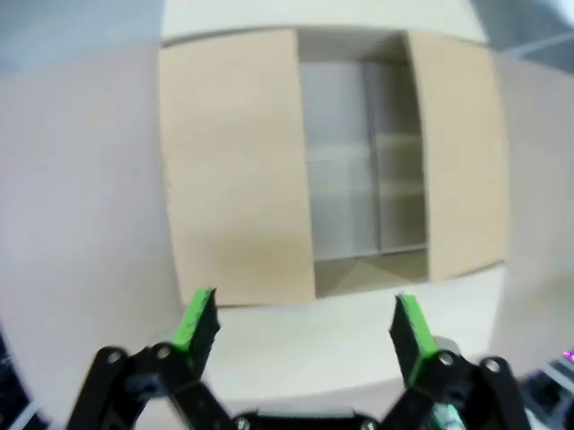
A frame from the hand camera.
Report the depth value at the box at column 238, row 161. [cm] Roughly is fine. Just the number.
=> 28
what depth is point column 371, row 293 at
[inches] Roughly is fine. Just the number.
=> 12
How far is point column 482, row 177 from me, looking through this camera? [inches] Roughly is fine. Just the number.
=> 12
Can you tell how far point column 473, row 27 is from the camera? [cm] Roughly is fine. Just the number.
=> 28
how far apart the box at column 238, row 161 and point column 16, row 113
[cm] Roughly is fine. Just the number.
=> 36
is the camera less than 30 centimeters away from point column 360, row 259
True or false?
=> False.
